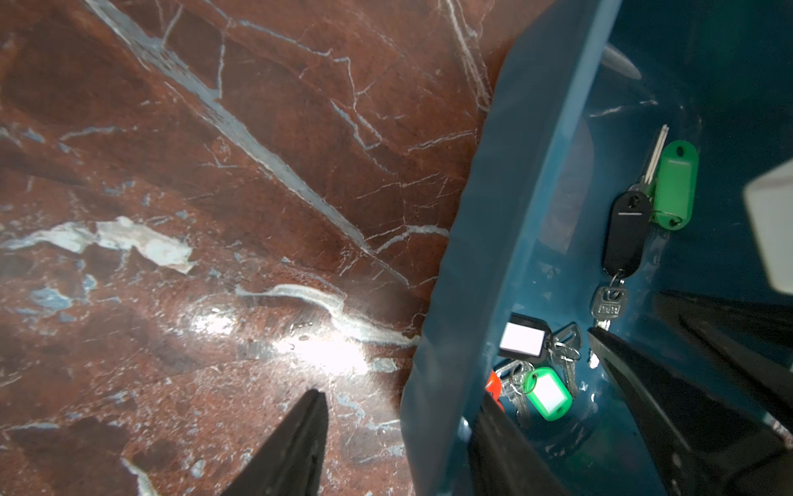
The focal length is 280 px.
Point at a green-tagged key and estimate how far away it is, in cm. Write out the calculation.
Location: (675, 183)
Edges: (655, 182), (695, 187)
Span in pixels = √((695 - 655)² + (187 - 182)²) = 40 px
Real span ≈ 2.3 cm
Distance from the camera = focal length × real span / span in pixels = 280 × 2.3 / 40 = 16.1 cm
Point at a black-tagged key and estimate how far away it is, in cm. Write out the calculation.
Location: (629, 221)
Edges: (607, 230), (646, 237)
Span in pixels = √((646 - 607)² + (237 - 230)²) = 40 px
Real span ≈ 2.4 cm
Distance from the camera = focal length × real span / span in pixels = 280 × 2.4 / 40 = 16.8 cm
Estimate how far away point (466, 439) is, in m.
0.080
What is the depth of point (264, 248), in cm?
11.8
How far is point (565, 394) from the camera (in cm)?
17.4
